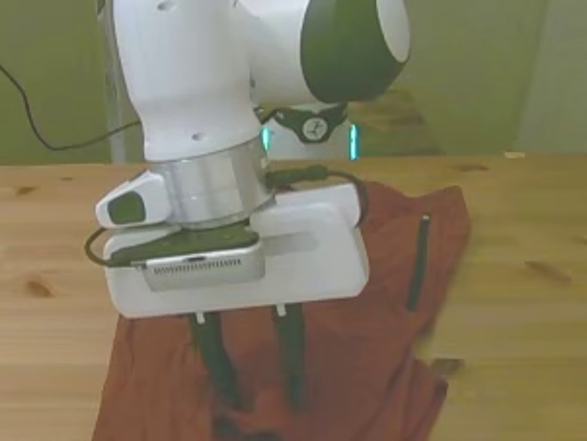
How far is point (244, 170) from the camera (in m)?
0.53
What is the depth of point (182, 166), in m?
0.52
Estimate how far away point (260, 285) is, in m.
0.56
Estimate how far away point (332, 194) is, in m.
0.54
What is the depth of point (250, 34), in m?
0.56
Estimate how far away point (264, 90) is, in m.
0.57
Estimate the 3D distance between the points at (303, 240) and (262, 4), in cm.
17.3
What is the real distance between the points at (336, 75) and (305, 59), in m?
0.03
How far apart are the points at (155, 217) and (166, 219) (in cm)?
1.0
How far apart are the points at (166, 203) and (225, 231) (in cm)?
4.6
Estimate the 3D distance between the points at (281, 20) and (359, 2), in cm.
5.6
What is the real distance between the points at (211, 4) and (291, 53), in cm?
7.1
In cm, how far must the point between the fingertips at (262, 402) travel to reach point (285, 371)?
4.5
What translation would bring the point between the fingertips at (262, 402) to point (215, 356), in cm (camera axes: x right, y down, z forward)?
-3.8, -4.0, -1.4
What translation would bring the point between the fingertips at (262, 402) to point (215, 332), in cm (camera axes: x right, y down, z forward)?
-3.8, -5.9, -1.4
